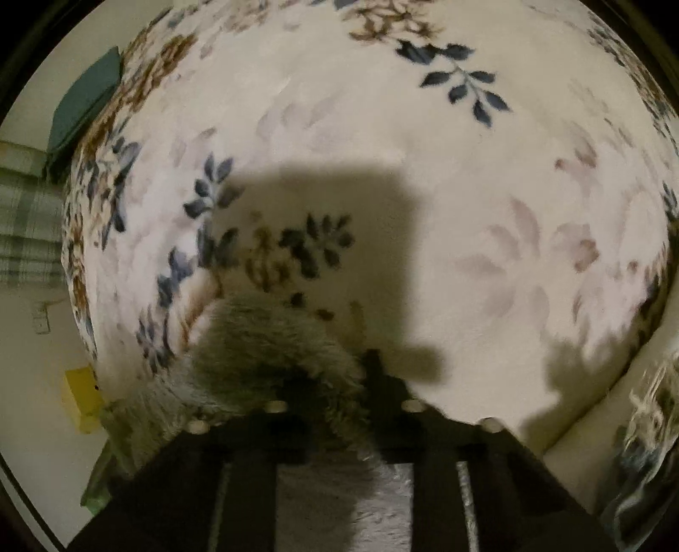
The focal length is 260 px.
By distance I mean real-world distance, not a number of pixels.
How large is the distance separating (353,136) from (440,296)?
0.096 meters

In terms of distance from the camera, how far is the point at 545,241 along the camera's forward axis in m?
0.104

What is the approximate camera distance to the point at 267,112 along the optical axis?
135 mm

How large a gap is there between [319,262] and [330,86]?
0.113 metres

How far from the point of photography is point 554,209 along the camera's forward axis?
101 millimetres

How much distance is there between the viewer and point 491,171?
0.358 feet

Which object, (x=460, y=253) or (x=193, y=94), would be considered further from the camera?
(x=193, y=94)

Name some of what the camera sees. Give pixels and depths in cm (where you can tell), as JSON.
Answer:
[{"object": "green cushion", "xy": [85, 102]}, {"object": "floral blanket", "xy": [340, 128], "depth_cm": 12.6}]

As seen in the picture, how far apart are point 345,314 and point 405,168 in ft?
0.264

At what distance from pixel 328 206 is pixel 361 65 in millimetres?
103

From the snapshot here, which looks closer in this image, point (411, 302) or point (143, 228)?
point (411, 302)

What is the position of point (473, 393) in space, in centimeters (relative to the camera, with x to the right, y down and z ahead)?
(6.8, 5.4, 11.6)

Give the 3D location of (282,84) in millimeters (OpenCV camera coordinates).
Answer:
(-41, -139, 133)

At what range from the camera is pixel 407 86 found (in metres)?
0.116

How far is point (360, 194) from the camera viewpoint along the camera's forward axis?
0.124 m

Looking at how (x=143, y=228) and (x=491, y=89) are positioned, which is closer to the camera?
(x=491, y=89)

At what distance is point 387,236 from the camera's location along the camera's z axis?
0.401 feet

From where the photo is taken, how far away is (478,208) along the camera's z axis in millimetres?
112
